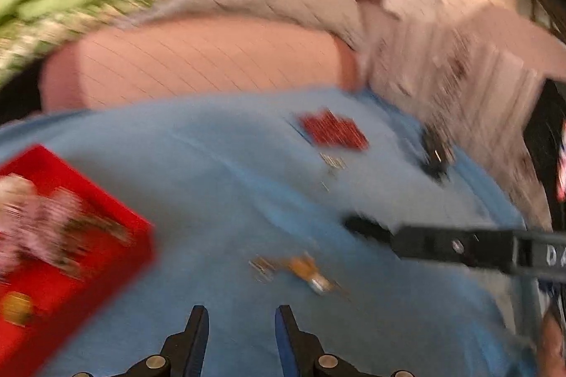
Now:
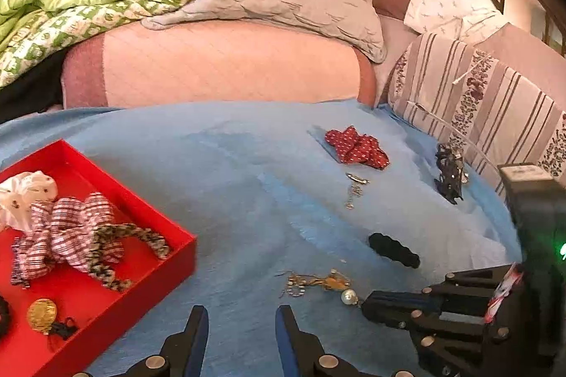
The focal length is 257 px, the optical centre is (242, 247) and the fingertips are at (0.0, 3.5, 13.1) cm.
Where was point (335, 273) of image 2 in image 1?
[305, 257]
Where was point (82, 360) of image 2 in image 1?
[49, 345]
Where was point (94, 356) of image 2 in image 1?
[60, 341]
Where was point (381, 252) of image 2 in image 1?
[357, 234]
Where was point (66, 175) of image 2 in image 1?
[40, 176]
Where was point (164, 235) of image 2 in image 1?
[125, 225]
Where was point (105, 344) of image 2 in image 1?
[69, 330]
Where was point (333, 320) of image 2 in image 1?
[304, 306]
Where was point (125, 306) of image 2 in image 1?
[88, 294]
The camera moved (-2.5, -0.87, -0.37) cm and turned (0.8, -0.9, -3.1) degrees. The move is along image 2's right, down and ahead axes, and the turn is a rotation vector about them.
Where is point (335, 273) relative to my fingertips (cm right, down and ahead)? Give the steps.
In image 1: (305, 257)
Lens distortion: too large to triangulate
Depth by eye ≈ 20.0 cm
Right of the camera ≈ 7.6 cm
Down from the camera ≈ 2.1 cm
Offset = (right, down, depth) − fingertips = (7.6, 2.1, 20.0) − (0.0, 3.5, 13.1) = (7.6, -1.4, 6.9) cm
Would closing now pinch that exact spot? no
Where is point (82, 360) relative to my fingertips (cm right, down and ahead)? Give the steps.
In image 1: (49, 345)
Lens distortion: too large to triangulate
Depth by eye ≈ 11.6 cm
Right of the camera ≈ -9.2 cm
Down from the camera ≈ 6.5 cm
Offset = (right, down, depth) − fingertips = (-9.2, 6.5, 11.6) − (0.0, 3.5, 13.1) = (-9.2, 3.0, -1.5) cm
Would closing now pinch that exact spot? no
